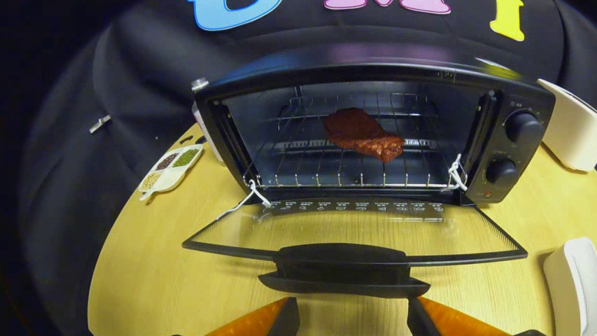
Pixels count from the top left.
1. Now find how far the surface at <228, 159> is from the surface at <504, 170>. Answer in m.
0.306 meters
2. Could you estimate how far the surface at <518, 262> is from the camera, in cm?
14.0 centimeters
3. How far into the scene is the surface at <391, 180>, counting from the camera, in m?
0.270 meters
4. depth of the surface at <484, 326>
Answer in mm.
56 millimeters
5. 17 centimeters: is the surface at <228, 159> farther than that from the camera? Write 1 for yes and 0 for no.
1
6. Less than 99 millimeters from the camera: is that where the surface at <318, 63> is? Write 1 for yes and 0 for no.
0
